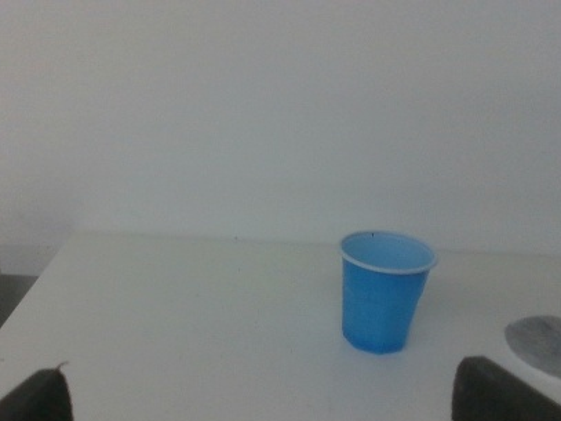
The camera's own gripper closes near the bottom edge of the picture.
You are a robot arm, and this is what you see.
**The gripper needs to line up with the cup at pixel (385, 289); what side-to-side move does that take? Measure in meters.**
0.10 meters right

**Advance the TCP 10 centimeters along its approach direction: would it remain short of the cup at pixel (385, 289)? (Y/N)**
Y

